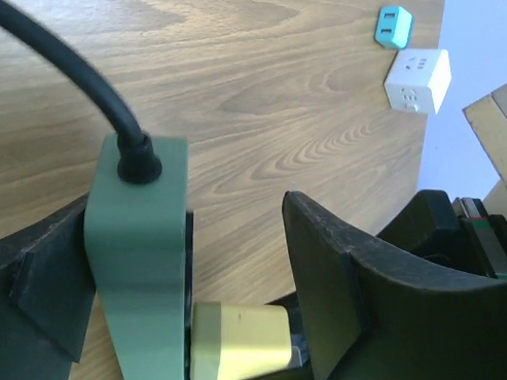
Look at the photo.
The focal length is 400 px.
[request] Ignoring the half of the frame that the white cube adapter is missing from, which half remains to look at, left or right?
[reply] right
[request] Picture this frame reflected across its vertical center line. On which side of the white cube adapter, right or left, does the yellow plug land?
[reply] right
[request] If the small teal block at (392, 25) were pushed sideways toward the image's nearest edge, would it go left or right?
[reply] right
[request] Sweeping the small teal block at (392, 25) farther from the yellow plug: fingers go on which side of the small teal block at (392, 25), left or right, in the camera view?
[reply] left
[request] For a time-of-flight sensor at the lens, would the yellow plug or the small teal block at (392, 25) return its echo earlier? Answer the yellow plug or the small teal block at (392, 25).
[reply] the yellow plug
